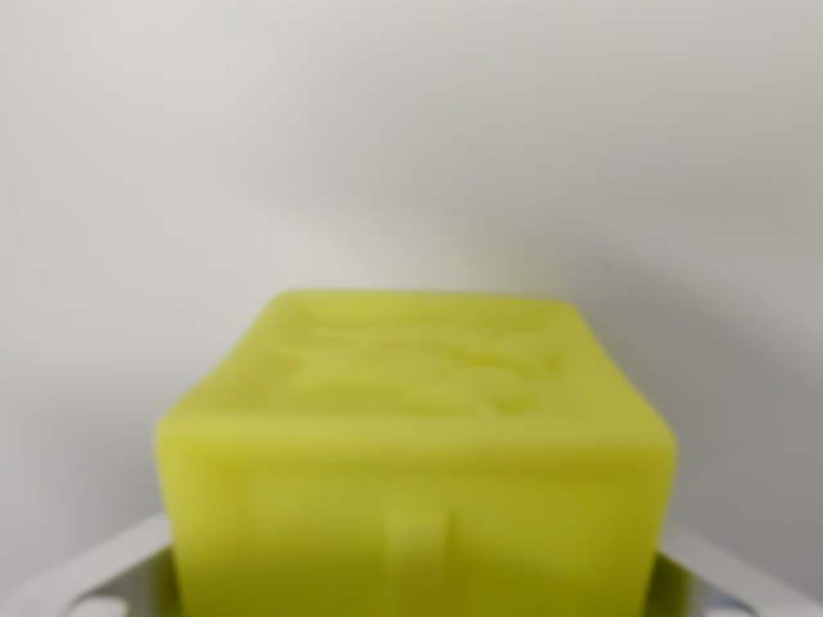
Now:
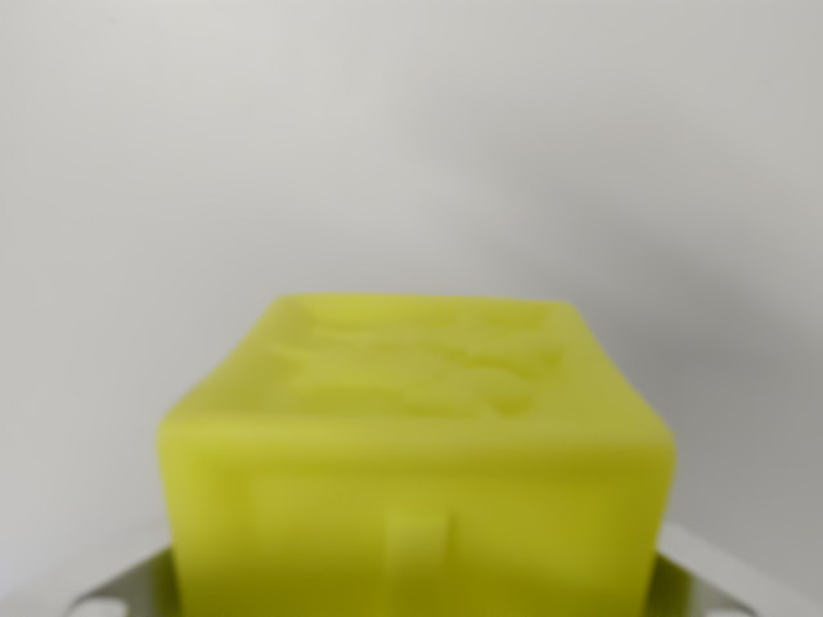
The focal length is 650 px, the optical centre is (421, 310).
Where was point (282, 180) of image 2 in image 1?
[33, 276]
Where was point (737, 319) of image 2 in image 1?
out of view
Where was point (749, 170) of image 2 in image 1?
out of view
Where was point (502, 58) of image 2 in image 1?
out of view
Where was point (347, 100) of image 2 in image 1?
[199, 54]
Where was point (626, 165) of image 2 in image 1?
out of view
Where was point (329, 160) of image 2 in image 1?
[159, 220]
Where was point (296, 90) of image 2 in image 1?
[49, 25]
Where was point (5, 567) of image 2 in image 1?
out of view
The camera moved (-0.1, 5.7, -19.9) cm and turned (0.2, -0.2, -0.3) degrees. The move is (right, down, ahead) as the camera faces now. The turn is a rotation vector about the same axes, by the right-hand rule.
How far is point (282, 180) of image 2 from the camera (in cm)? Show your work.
In image 1: (33, 276)
Lens distortion: small
With the camera's turn undone = (33, 276) rotated by (-0.2, 0.2, 0.3) degrees = (36, 276)
Shift in x = 36 − 282 = -246 px
Pixels from centre = 36 − 421 = -385 px
Depth = (focal length × move right − pixels from centre × move ahead) / shift = (650 × (-0.1) − (-385) × (-19.9)) / (-246) = (-65 − 7661.5) / (-246) = -7726.5 / (-246) = 31.4 cm
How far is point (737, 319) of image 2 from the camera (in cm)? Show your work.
In image 1: out of view, so can't triangulate
Estimated depth ≈ 32.8 cm
